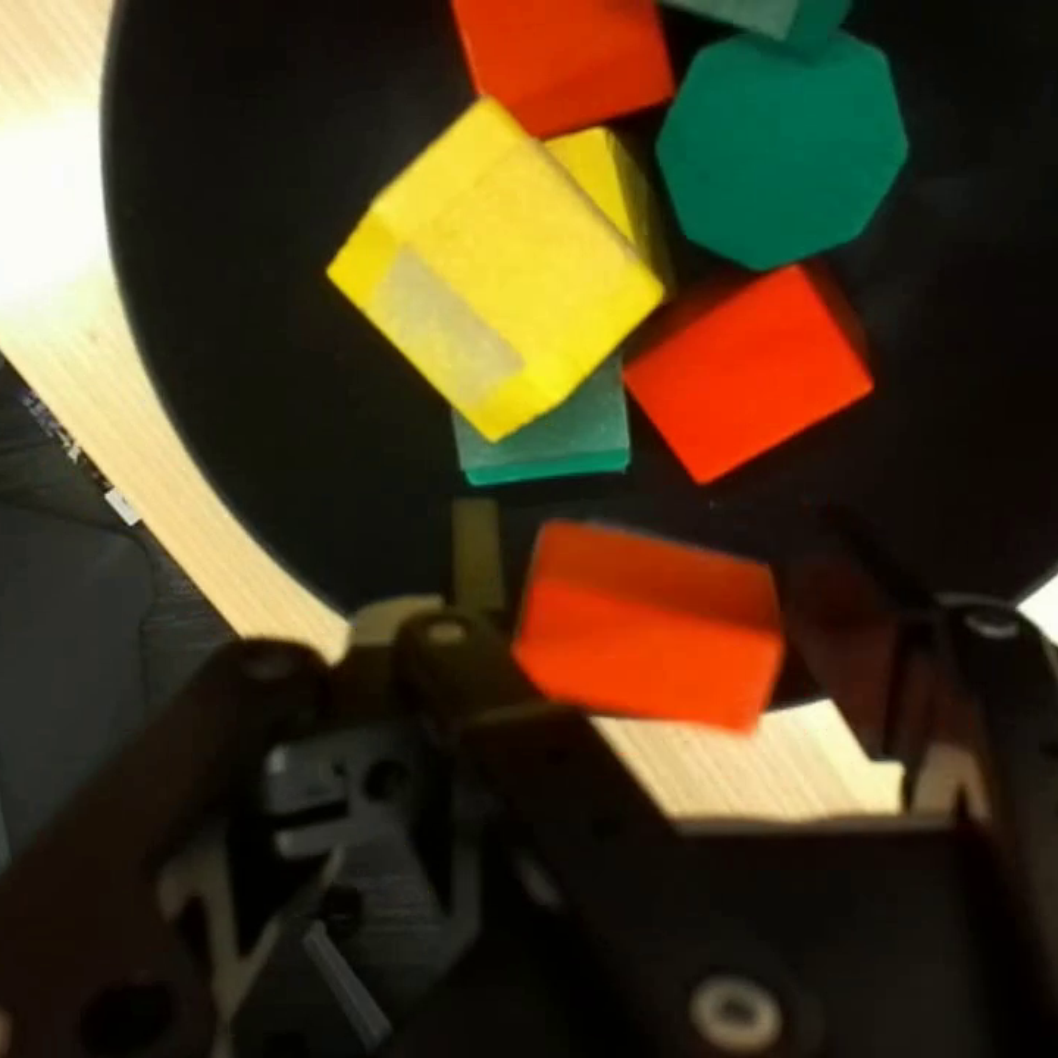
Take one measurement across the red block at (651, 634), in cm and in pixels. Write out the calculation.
True size ≈ 2.7 cm
Opposite edges: (634, 717), (672, 541)
Size in the image = √((672 − 634)² + (717 − 541)²) = 180 px
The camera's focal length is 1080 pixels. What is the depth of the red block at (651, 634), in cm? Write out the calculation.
Distance from the camera = focal length × true size ÷ size in the image = 1080 × 2.7 ÷ 180 = 16.2 cm
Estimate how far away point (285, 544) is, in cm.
20.4
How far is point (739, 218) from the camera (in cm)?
18.1
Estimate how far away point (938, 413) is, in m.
0.208
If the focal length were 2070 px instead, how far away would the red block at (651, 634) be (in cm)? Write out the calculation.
Distance from the camera = focal length × true size ÷ size in the image = 2070 × 2.7 ÷ 180 = 31.1 cm
